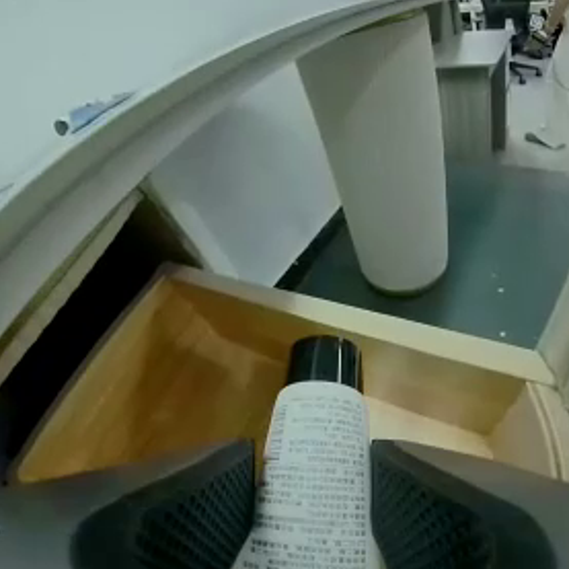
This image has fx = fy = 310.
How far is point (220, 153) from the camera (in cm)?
73.6
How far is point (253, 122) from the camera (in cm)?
78.5
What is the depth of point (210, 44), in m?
0.629
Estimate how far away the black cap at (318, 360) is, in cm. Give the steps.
Actual size ≈ 2.7 cm
Edge pixels: (289, 359), (359, 363)
Apparent size = √((359 − 289)² + (363 − 359)²) = 70 px
Distance from the camera = focal length × actual size / apparent size = 310 × 2.7 / 70 = 12.0 cm
